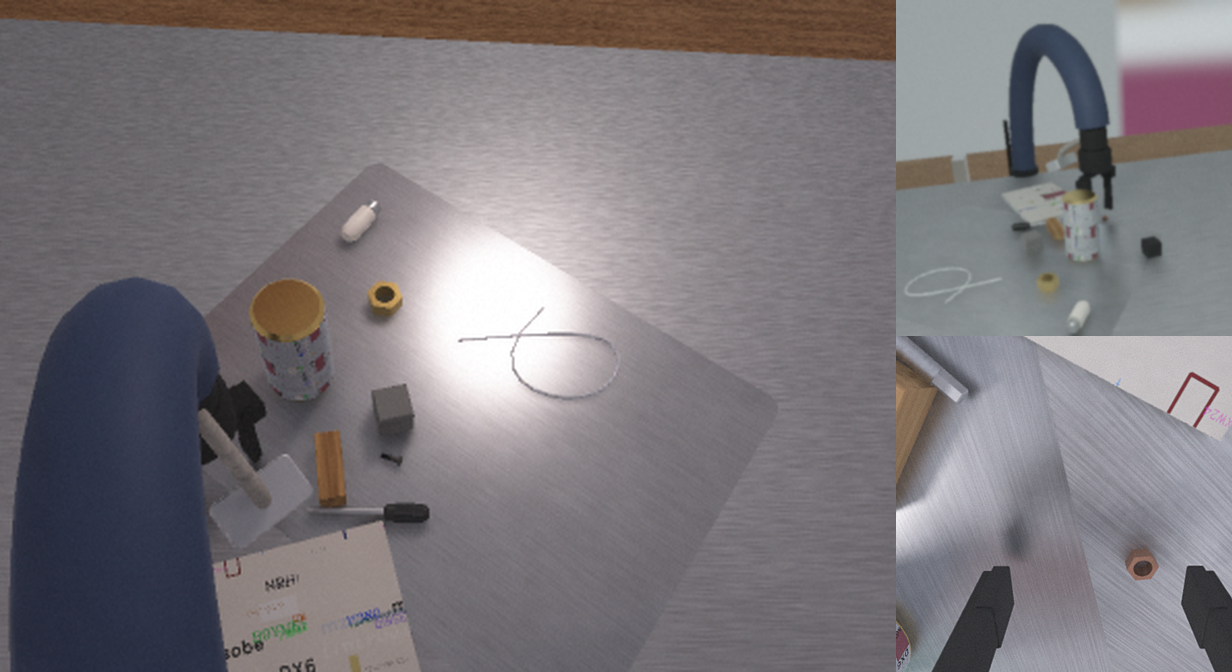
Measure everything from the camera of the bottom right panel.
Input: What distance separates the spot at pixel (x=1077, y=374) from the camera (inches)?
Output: 4.4
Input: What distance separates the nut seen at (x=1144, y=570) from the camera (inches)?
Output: 5.6
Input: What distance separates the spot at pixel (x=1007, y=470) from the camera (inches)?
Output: 5.0
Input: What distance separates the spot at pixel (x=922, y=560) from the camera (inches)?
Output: 5.8
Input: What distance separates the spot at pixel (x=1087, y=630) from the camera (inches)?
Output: 6.4
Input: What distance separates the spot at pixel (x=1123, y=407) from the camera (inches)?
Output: 4.5
